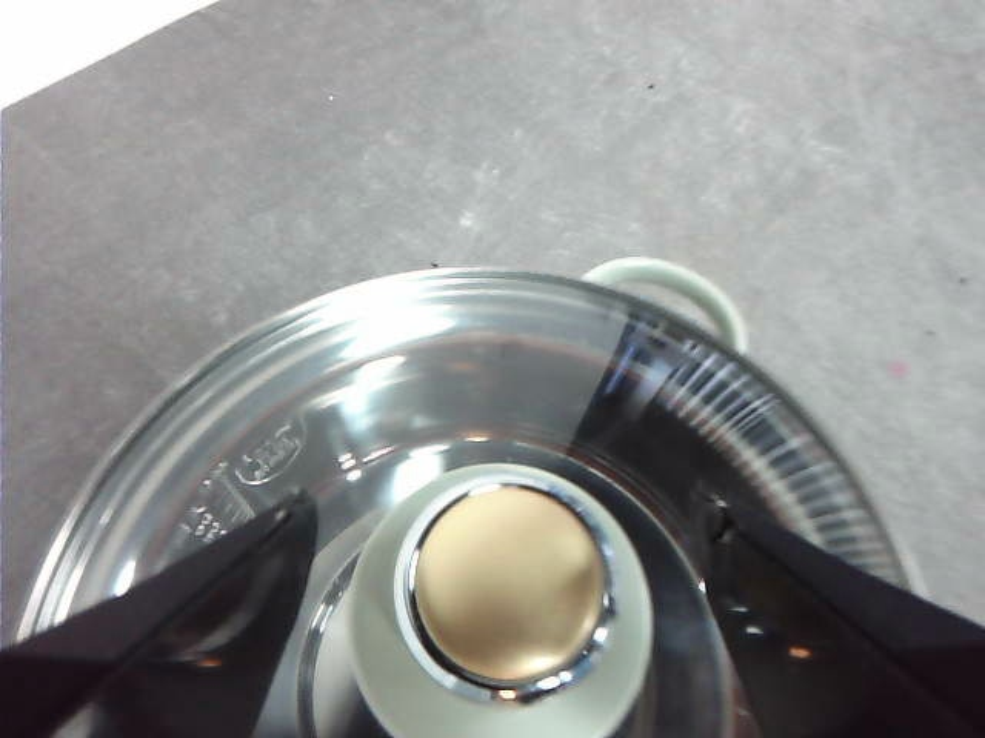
The knob seen at x=508, y=581 is roughly four centimetres across.
The distance from the camera to the knob seen at x=508, y=581 is fourteen centimetres.
